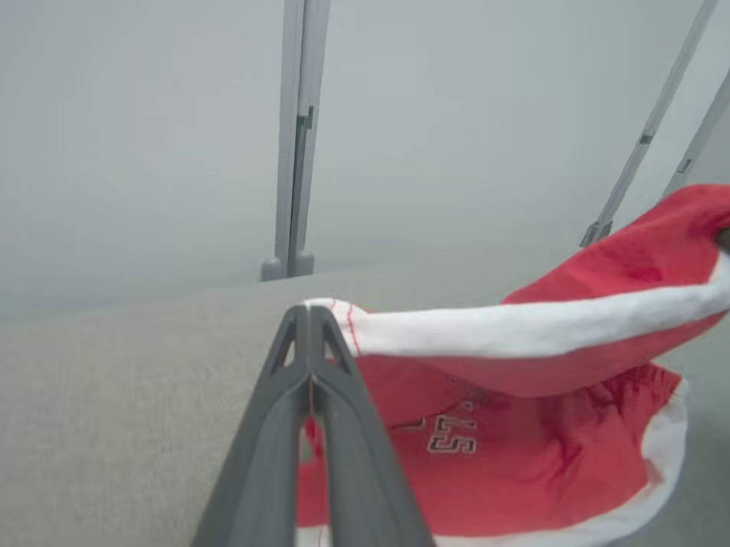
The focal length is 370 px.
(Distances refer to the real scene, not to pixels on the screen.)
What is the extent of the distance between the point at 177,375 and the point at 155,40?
1.448ft

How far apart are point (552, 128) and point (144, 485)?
1.013m

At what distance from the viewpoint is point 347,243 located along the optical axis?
0.793 meters

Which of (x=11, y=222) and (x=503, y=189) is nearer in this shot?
(x=11, y=222)

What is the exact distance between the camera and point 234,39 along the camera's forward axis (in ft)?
1.639

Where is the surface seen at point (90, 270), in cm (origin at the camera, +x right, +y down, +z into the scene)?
(-42.6, -0.7, 53.3)

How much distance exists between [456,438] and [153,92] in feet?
1.778

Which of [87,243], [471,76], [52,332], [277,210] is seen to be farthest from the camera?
[471,76]

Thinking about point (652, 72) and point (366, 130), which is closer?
point (366, 130)

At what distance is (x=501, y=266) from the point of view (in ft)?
1.710

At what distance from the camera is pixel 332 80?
2.000ft

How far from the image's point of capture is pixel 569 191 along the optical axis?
1073 millimetres

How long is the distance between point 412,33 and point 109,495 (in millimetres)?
721

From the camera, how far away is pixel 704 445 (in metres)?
0.286

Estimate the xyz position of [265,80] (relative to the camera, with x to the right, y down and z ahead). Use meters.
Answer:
(-0.146, -0.286, 0.547)

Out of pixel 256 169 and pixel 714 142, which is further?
pixel 714 142

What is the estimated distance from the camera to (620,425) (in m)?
0.252

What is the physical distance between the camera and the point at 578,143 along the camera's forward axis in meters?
0.986

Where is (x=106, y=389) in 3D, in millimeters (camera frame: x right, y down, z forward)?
(-177, 80, 233)

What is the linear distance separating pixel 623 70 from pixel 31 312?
1305 mm

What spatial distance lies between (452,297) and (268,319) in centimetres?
20.0

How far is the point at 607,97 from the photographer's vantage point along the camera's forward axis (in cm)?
95.3

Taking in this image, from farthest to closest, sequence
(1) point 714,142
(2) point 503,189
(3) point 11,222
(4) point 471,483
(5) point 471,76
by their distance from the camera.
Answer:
(1) point 714,142 > (2) point 503,189 > (5) point 471,76 > (3) point 11,222 > (4) point 471,483
